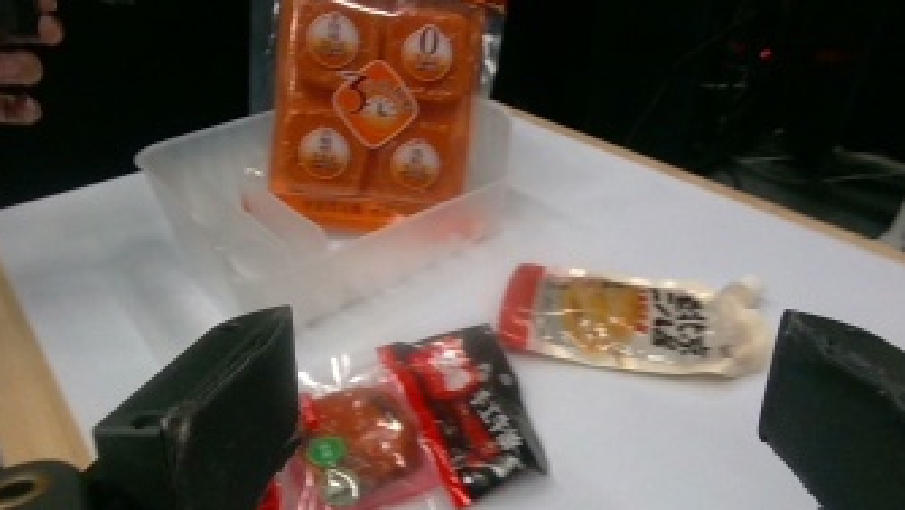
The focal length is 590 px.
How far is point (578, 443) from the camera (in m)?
0.31
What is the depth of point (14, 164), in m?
1.12
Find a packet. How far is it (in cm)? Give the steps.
Pixel: (605, 321)
Edge pixels: (499, 312), (764, 329)
Size in the image = sqrt((764 - 499)**2 + (329 - 312)**2) = 266 px
True size ~ 16.2 cm
Distance from the camera = focal length * true size / size in the image = 590 * 16.2 / 266 = 35.9 cm
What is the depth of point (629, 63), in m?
1.58
